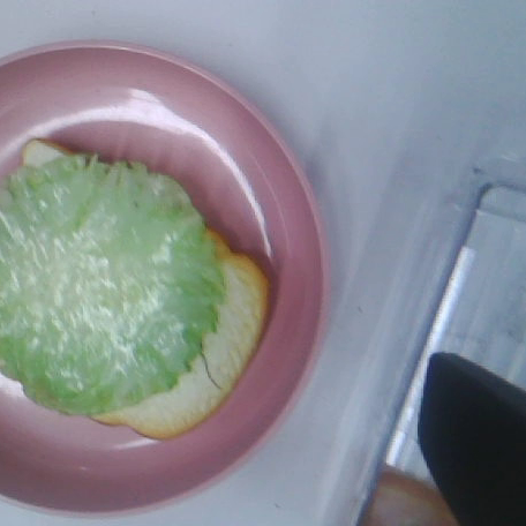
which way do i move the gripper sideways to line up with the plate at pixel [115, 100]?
left

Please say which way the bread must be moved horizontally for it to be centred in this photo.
right

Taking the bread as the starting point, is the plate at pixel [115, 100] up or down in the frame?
up

